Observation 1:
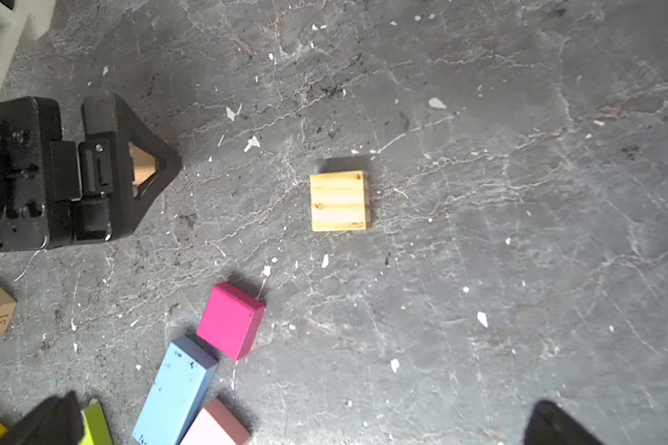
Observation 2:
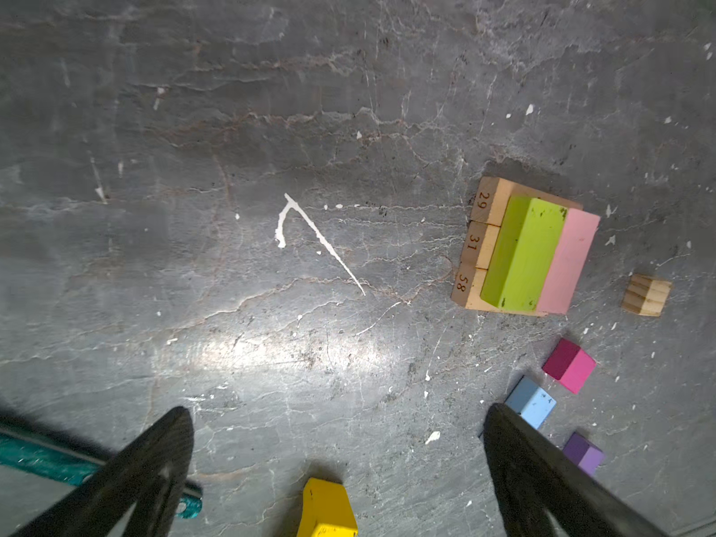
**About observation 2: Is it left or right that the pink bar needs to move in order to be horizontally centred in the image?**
left

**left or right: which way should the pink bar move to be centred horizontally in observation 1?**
right

